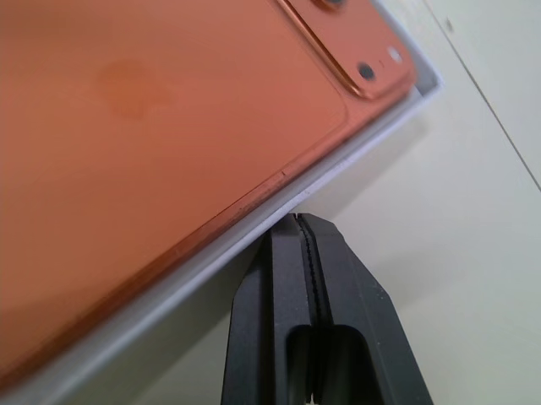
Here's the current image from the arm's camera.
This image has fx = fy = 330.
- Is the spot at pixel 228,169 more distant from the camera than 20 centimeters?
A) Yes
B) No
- B
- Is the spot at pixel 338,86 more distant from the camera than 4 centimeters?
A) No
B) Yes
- B
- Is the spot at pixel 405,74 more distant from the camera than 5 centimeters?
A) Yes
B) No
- A
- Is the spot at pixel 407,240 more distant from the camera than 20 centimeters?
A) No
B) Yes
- A
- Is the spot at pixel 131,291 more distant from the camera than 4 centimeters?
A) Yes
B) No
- A
